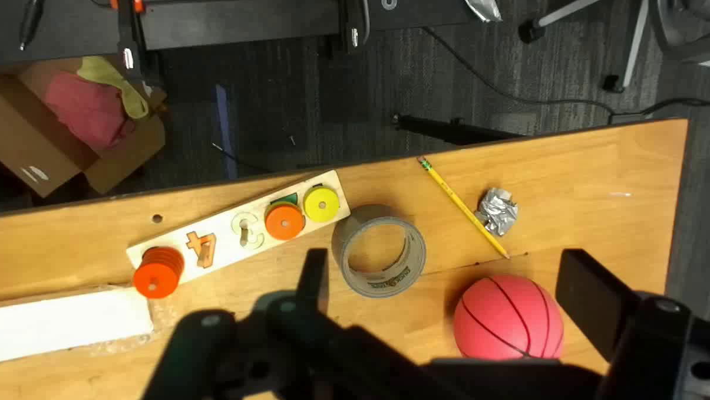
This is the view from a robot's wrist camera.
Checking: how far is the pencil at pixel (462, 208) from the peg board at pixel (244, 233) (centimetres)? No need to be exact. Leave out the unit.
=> 24
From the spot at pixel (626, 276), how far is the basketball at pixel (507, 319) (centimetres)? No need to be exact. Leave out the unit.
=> 25
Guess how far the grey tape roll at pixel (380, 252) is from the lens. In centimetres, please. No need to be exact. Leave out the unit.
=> 48
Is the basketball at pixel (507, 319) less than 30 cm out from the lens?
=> Nope
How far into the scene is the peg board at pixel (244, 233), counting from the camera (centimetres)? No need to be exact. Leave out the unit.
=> 43
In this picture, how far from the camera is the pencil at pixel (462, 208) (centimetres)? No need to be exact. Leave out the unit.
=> 48
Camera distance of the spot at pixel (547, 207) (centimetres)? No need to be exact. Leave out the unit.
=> 51
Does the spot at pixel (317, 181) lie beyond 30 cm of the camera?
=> Yep
